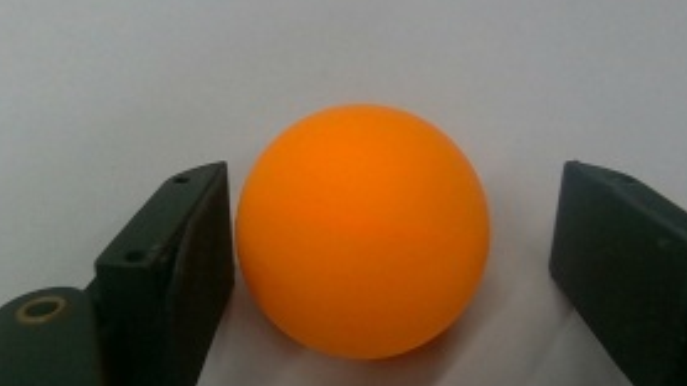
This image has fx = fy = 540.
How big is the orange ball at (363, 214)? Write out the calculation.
Actual size ≈ 3.9 cm
Endpoints: (363, 105), (363, 360)
Size in pixels = 360 - 105 = 255 px
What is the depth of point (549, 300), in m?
0.10
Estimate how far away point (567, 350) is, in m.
0.10
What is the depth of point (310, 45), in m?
0.13
